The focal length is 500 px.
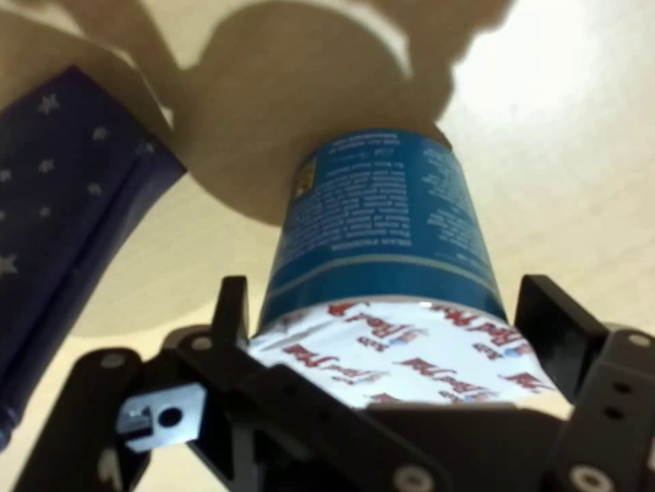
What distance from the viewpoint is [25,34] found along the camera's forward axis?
171mm

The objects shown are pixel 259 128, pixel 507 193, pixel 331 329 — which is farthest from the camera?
pixel 507 193

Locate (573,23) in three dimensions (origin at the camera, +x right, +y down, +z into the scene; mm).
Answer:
(81, -73, 172)

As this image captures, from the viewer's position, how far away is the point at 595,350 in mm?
129

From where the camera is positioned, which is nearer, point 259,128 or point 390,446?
point 390,446

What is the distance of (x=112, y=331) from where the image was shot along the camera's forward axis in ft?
1.018

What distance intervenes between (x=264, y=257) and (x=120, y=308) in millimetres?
103

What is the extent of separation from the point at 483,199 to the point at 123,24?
161 millimetres

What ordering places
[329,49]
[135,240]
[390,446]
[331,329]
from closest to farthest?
[390,446] → [331,329] → [329,49] → [135,240]

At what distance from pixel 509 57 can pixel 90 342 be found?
0.291 m

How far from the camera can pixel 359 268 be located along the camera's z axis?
0.474ft

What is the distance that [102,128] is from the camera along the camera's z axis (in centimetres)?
16.0

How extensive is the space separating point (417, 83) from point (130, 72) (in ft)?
0.349

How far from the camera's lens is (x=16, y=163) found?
0.155 metres

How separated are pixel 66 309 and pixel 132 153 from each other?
55mm

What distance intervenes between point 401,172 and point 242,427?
0.361ft

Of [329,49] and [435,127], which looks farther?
[435,127]

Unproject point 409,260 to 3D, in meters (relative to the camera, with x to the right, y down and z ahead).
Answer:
(0.023, 0.004, 0.146)

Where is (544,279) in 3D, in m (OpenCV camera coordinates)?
(0.065, 0.010, 0.157)

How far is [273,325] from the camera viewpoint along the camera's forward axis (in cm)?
14.5

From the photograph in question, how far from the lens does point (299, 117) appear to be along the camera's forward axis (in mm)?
197

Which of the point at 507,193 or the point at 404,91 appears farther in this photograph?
the point at 507,193

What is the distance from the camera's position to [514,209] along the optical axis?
233 millimetres
